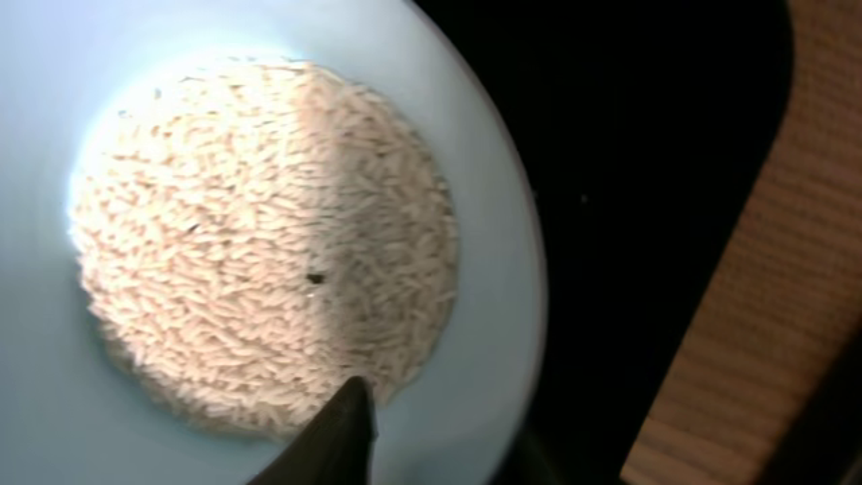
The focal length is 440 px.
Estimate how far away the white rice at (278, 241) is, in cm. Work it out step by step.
Actual size ≈ 9.9 cm
Endpoints: (90, 304), (444, 186)
Size in pixels = √((444 − 90)² + (304 − 186)²) = 373 px
Distance = focal length × actual size ÷ size in pixels = 440 × 9.9 ÷ 373 = 11.7 cm
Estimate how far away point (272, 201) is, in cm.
11.1
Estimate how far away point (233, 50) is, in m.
0.106
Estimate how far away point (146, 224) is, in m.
0.112
